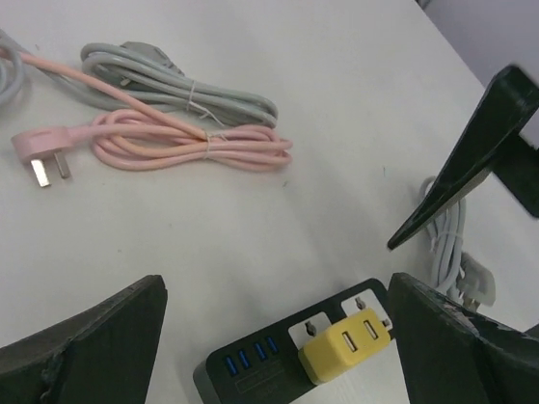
**Poking the black plastic power strip so it drifts toward the yellow USB charger plug: left or right side, as the camera sees it?
Options: left | right**
left

**If the black plastic power strip were slid straight toward the yellow USB charger plug, would it move left or right across the image?
Options: right | left**
right

